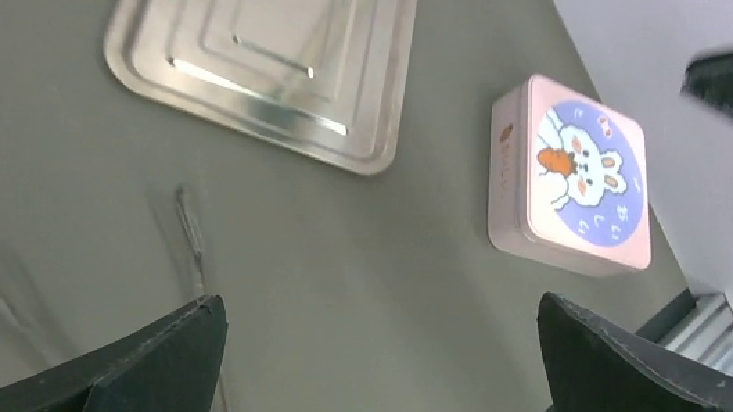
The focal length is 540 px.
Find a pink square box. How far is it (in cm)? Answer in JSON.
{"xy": [568, 168], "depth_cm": 55.7}
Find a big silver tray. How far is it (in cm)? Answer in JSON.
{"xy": [263, 18], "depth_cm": 49.5}
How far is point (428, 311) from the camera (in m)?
0.507
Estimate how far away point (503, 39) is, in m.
0.645
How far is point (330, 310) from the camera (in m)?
0.460
